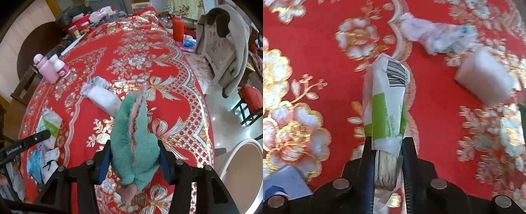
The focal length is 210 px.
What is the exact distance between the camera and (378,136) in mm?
103

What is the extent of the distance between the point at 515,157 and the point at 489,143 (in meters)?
0.047

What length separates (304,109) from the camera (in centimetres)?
16.0

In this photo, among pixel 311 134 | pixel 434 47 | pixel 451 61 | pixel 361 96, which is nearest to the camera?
pixel 311 134

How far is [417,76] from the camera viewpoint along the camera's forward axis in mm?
206

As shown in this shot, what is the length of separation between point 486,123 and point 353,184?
18.2cm

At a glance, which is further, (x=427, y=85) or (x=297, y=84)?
(x=427, y=85)

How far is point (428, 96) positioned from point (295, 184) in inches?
5.53

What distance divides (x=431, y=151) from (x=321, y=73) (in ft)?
0.390

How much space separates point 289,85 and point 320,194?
0.401ft

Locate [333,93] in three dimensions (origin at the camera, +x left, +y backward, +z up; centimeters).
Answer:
(5.1, -17.2, 1.1)

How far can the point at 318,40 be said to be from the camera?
0.601 feet

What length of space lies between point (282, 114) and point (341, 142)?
0.053 metres

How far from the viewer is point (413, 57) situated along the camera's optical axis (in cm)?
21.1

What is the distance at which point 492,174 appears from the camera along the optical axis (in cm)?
19.8

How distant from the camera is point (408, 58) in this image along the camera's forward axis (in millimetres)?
209

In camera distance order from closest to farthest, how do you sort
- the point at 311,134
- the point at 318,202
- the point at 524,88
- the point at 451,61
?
the point at 318,202, the point at 311,134, the point at 451,61, the point at 524,88

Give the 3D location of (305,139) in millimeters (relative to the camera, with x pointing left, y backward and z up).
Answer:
(68, -153, -26)

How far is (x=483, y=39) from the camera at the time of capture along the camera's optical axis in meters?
0.265

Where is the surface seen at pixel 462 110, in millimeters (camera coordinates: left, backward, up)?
(-70, -211, -4)

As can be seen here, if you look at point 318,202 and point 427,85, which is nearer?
point 318,202

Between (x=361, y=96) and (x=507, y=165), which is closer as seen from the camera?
(x=361, y=96)

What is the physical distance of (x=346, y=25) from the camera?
0.199 m
